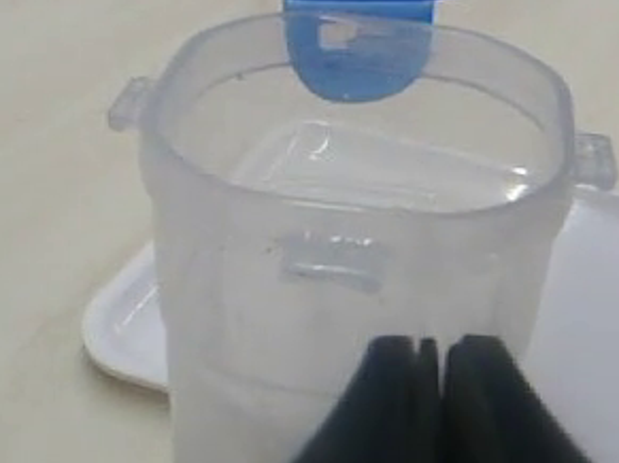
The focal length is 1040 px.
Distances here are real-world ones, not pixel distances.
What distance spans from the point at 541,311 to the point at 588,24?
30.2 cm

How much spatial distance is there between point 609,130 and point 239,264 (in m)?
0.392

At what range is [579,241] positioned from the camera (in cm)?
44.2

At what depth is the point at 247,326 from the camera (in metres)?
0.182

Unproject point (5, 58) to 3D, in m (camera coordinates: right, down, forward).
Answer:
(-0.155, -0.090, 0.565)

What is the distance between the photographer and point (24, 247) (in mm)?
430

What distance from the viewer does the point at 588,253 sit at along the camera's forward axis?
0.433m

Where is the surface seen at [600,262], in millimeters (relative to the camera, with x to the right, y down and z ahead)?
(122, 13, 429)

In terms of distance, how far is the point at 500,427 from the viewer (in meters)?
0.093

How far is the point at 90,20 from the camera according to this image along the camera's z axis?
611 mm

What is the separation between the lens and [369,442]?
92mm

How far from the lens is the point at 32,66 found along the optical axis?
1.837ft

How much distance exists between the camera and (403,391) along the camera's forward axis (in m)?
0.103

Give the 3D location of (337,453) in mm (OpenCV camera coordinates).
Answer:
(2, 19, 91)
